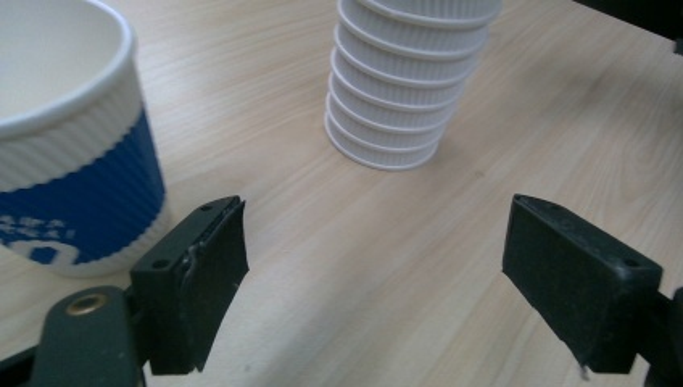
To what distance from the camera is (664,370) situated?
0.057 m

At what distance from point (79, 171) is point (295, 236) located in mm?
97

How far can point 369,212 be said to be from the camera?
19.6 cm

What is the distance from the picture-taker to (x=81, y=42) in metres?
0.131

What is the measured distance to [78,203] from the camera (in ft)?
0.373

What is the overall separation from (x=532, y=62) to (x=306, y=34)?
0.217 metres

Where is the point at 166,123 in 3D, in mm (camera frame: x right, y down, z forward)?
(-109, -44, 218)

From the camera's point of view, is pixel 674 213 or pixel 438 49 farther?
pixel 674 213

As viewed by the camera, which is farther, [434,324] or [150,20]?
[150,20]

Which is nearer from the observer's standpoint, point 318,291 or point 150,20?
point 318,291

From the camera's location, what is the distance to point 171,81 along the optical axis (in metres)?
0.244

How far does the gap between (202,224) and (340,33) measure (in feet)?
0.439

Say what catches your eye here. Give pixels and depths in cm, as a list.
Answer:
- cup (71, 162): 10.2 cm

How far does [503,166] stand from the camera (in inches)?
9.22

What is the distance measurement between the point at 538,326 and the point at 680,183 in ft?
0.605

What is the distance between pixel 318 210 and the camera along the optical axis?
192 millimetres

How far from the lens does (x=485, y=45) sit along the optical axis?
343 mm

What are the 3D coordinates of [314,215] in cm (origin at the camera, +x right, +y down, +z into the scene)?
(-1.5, 1.2, 18.9)
